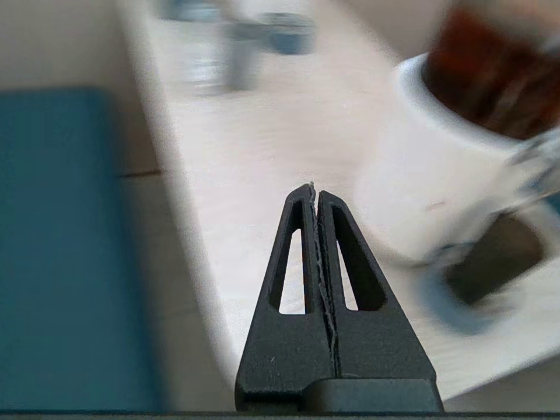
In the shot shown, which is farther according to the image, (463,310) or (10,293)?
(10,293)

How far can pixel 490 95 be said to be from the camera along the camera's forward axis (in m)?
0.392

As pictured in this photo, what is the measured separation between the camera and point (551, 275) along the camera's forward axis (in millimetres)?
611

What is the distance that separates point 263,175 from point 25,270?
20.48 inches

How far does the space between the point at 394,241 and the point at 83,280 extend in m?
0.606

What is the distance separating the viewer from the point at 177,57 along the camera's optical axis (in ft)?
2.815

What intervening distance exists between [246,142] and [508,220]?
1.456 ft

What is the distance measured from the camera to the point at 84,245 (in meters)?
0.814

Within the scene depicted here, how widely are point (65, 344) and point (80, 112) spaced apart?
2.322 ft

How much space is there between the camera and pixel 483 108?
402 mm

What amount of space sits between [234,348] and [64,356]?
0.400 meters

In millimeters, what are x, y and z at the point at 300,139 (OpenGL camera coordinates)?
(39, 136, -742)

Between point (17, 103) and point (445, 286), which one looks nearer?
point (445, 286)

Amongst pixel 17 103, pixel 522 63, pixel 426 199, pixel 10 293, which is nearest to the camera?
pixel 522 63

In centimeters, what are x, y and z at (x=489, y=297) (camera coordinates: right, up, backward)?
(27.6, -11.5, -50.2)

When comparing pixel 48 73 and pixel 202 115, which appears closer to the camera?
pixel 202 115

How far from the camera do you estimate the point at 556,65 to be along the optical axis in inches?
14.18

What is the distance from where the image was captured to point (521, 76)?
372 mm

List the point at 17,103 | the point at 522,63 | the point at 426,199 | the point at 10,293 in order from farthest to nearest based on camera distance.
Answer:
the point at 17,103
the point at 10,293
the point at 426,199
the point at 522,63

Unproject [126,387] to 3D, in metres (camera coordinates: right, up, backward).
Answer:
(-0.262, -0.304, -0.643)

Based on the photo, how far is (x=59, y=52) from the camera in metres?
1.128

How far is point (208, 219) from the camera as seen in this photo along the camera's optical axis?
0.570 metres

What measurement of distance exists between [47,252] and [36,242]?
0.039m
